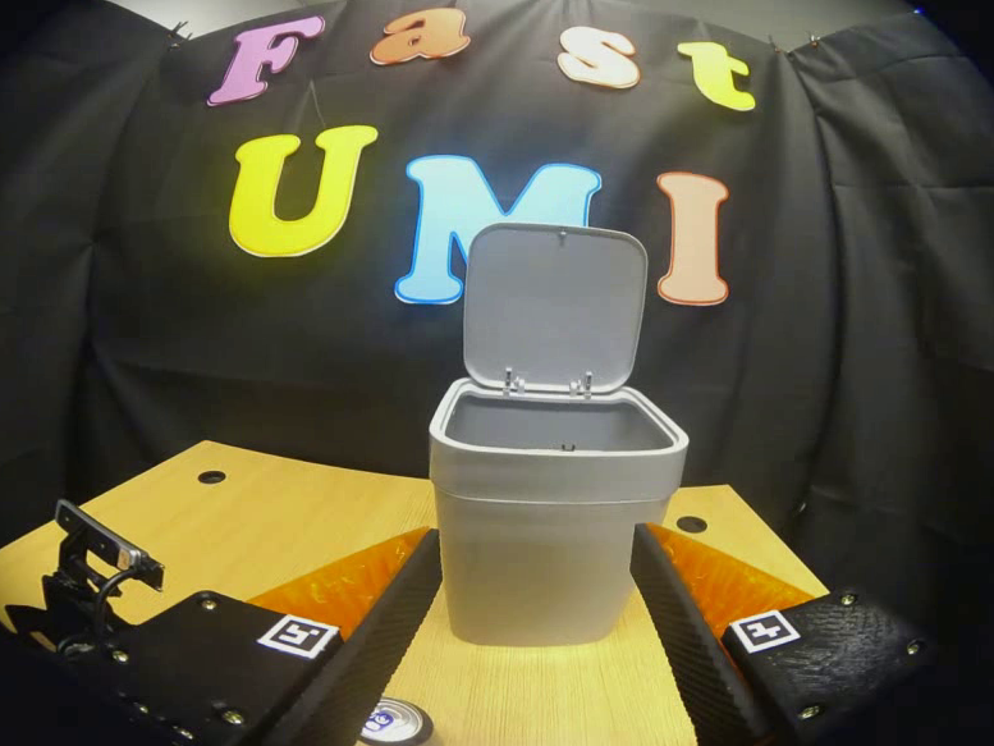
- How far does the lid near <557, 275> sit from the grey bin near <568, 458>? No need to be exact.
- 23 cm
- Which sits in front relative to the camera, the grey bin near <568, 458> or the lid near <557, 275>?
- the grey bin
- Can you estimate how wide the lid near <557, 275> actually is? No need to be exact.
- 19 cm
